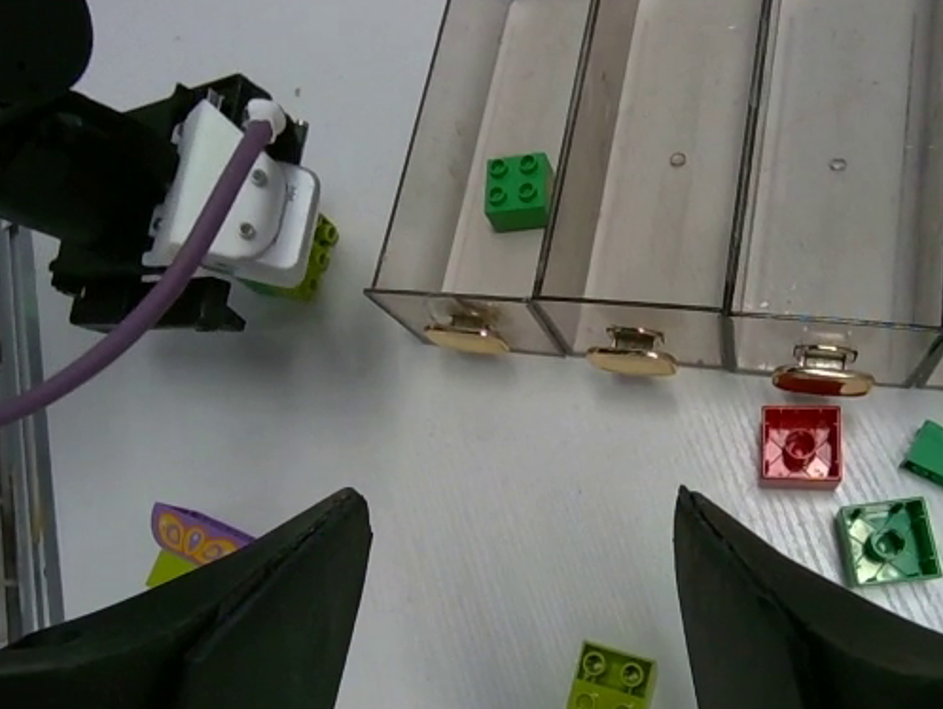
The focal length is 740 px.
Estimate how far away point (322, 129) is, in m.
0.451
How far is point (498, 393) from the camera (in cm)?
37.3
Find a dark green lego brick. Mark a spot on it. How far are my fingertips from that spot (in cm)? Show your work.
Where the fingertips would meet: at (520, 509), depth ≈ 14.9 cm
Dark green lego brick: at (885, 539), depth ≈ 30.0 cm
Ahead = object depth − fingertip depth = 30.0 − 14.9 = 15.1 cm
Right of the fingertips ≈ 14.2 cm
Down from the fingertips ≈ 2.9 cm
Total distance = √(ahead² + right² + down²) = √(15.1² + 14.2² + 2.9²) = 20.9 cm
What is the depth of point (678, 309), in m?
0.288
